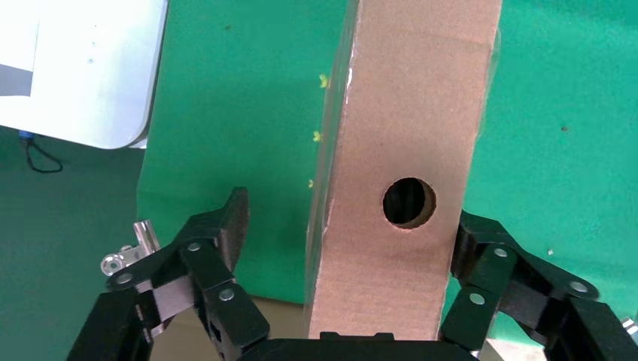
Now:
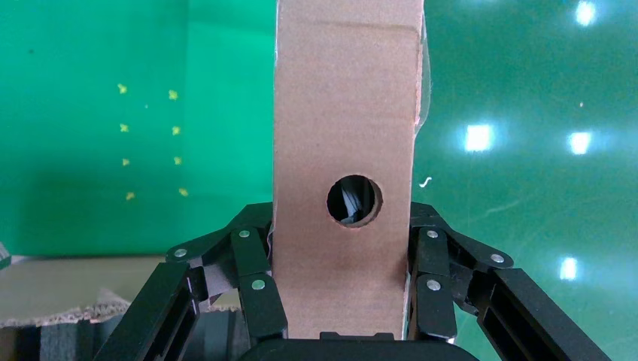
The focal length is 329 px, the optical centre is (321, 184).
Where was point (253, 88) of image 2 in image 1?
[519, 95]
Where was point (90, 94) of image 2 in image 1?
[280, 86]
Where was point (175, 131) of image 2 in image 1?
hidden
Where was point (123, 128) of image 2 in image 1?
[314, 139]
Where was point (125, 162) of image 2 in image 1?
[309, 187]
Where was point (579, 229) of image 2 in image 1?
out of view
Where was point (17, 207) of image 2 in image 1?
[177, 226]
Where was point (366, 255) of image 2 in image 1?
moved
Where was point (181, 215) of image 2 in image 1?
hidden
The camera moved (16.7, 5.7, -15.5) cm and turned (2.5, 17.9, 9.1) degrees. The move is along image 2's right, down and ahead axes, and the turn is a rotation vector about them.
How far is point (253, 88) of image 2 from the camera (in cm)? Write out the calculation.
In image 1: (519, 95)
Lens distortion: small
Corrected for the turn = (519, 95) rotated by (-2.5, -17.9, -9.1) degrees = (384, 101)
Shift in x = 384 - 253 = 131 px
Pixels from centre = 384 - 321 = 63 px
Depth = (focal length * move right - pixels from centre * move ahead) / shift = (329 * 16.7 - 63 * (-15.5)) / 131 = (5494.3 - (-976.5)) / 131 = 6470.8 / 131 = 49.4 cm
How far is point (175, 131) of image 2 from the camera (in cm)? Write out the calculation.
In image 1: hidden, so can't triangulate
Estimated depth ≈ 47.0 cm
